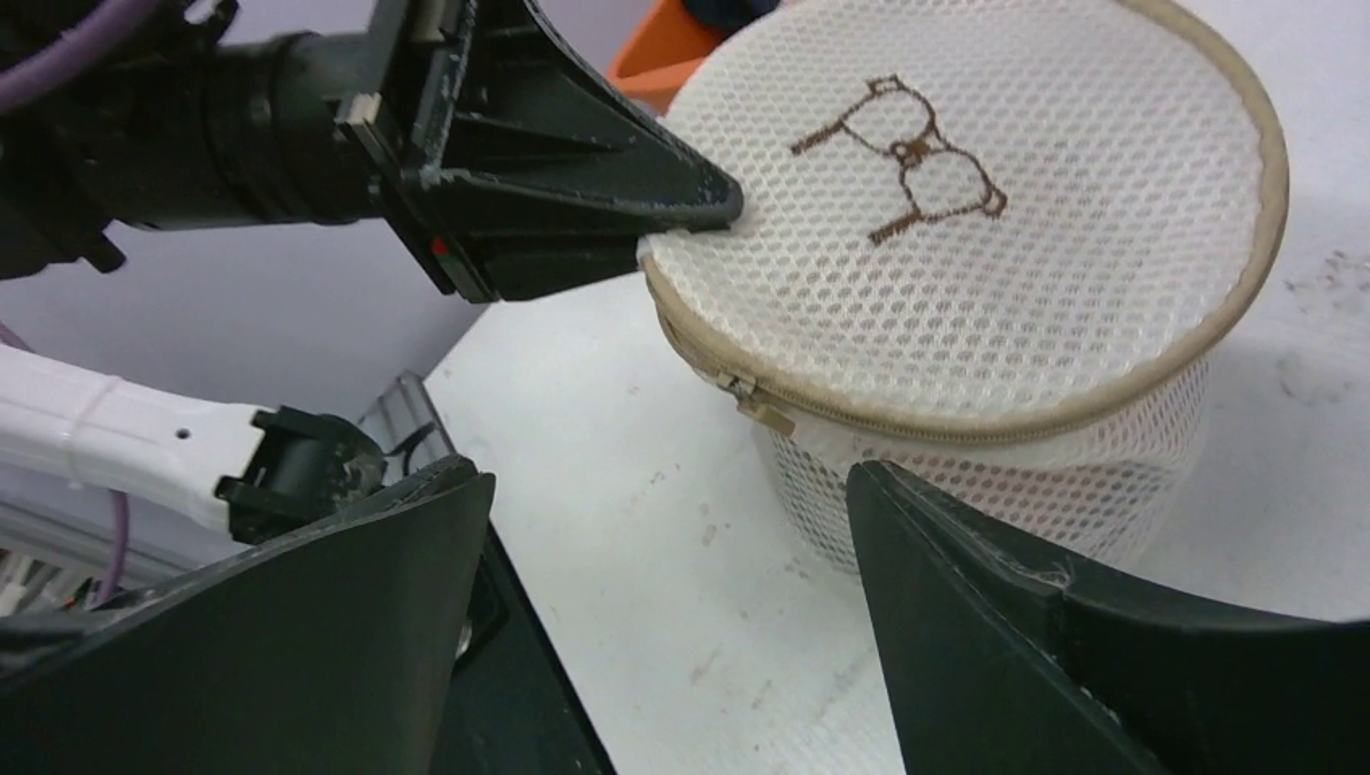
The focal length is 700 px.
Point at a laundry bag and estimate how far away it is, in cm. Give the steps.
Position in the image: (978, 281)
Edge pixels: (648, 286), (1260, 286)
Span in pixels = 1260 − 648 = 612 px
Physical span ≈ 14.0 cm
Depth = focal length × physical span / span in pixels = 700 × 14.0 / 612 = 16.0 cm
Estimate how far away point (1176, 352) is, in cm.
15.1
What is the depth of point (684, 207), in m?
0.184
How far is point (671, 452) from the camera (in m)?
0.429
